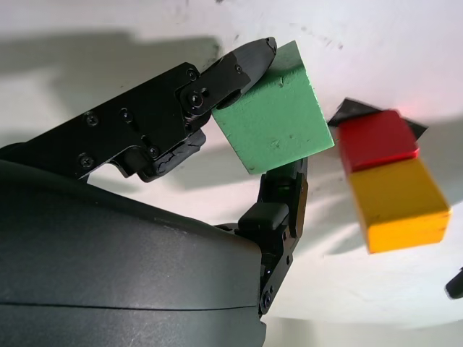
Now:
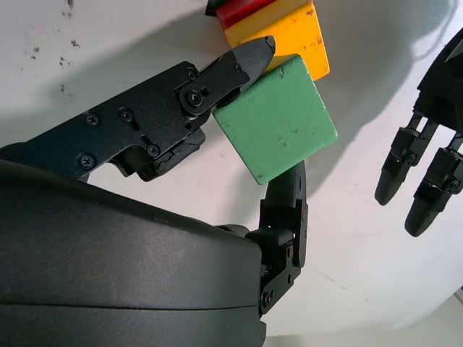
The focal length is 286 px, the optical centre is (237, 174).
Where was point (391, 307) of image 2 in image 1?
[404, 319]
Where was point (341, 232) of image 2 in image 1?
[381, 271]
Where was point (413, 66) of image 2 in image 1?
out of view
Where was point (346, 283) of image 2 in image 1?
[370, 301]
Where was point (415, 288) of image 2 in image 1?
[433, 312]
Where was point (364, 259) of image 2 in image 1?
[395, 289]
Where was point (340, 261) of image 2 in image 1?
[371, 288]
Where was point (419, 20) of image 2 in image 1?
out of view
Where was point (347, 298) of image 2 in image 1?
[367, 309]
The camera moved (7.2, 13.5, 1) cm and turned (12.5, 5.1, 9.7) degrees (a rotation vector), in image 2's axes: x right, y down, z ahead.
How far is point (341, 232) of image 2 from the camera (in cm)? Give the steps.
Match in image 1: (381, 271)
Lens distortion: small
With the camera's turn undone = (381, 271) rotated by (-12.5, -5.1, -9.7) degrees = (382, 315)
Shift in y = 315 - 232 = 83 px
Pixels from centre = 315 - 174 = 141 px
Depth = (focal length * move down - pixels from centre * move ahead) / shift = (286 * 13.5 - 141 * 1) / 83 = (3861 - 141) / 83 = 3720 / 83 = 44.8 cm
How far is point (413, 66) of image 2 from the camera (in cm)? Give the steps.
Match in image 1: out of view, so can't triangulate
Depth: about 30.0 cm
